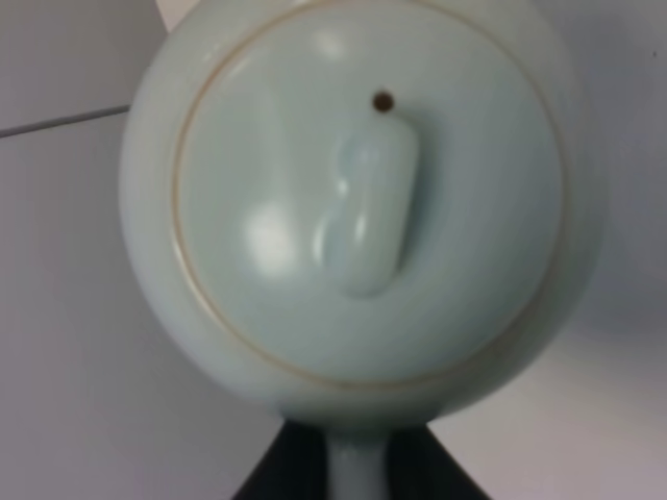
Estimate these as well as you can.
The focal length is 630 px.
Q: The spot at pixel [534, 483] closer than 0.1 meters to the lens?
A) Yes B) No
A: B) No
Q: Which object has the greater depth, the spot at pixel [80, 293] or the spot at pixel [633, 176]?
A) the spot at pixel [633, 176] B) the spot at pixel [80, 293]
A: B) the spot at pixel [80, 293]
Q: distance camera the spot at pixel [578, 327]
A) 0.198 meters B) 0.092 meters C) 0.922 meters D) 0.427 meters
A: A) 0.198 meters
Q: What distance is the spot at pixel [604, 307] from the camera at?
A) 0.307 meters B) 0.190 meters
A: B) 0.190 meters
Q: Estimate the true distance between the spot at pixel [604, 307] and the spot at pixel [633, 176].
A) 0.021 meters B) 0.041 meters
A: B) 0.041 meters
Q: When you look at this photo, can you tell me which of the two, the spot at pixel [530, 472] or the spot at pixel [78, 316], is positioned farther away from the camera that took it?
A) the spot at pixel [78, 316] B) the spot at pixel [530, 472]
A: A) the spot at pixel [78, 316]
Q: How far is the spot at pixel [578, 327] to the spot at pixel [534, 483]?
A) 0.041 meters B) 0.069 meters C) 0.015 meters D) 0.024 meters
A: B) 0.069 meters
